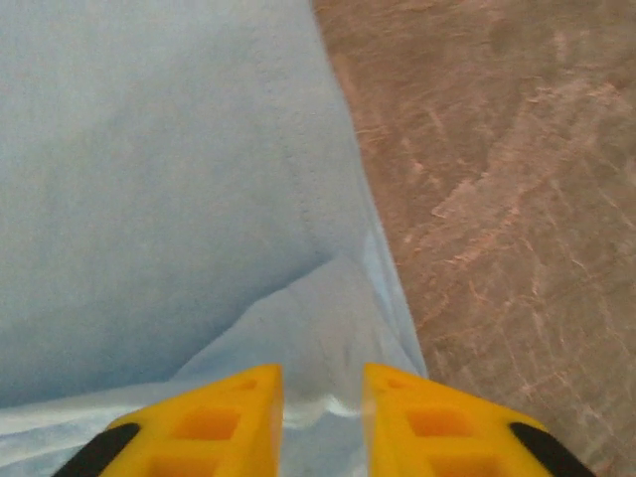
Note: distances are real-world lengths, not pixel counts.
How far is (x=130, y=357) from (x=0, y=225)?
0.059 m

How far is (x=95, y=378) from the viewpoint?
132 mm

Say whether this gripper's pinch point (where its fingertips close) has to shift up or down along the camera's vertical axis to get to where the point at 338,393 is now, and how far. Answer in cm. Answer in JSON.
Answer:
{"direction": "down", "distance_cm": 2.2}

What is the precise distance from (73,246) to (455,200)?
0.138 m

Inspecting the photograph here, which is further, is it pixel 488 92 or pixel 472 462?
pixel 488 92

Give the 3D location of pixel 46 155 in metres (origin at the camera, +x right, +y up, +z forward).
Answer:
(-0.088, 0.025, 0.122)

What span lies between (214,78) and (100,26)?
0.037 meters

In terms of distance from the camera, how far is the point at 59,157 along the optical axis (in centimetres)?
12.3

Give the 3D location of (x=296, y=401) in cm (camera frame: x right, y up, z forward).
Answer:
(-0.9, -5.7, 13.3)

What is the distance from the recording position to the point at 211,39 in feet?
0.421

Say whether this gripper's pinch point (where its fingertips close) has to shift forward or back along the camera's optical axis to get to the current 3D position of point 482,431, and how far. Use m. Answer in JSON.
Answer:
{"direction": "back", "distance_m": 0.031}

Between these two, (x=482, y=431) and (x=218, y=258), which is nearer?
(x=482, y=431)

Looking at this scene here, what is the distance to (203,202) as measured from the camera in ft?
0.437

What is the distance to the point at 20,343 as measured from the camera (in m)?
0.126

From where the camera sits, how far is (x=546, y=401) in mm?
171

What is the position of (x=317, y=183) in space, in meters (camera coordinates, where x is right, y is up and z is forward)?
(-0.002, 0.019, 0.141)

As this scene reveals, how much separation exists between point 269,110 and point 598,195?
0.143 m

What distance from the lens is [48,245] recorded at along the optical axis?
125mm

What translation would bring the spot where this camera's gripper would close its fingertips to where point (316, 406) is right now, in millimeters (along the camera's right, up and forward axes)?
(-2, -25, 43)

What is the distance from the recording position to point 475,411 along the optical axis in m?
0.067

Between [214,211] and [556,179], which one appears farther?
[556,179]

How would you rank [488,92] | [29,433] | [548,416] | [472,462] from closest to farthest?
[472,462] < [29,433] < [488,92] < [548,416]

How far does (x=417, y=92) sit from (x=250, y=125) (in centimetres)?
6.3

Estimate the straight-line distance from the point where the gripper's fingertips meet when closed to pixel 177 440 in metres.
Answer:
0.041

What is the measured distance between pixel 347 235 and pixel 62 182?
0.097 m

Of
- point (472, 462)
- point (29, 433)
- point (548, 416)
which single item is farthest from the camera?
point (548, 416)

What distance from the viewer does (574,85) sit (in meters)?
0.158
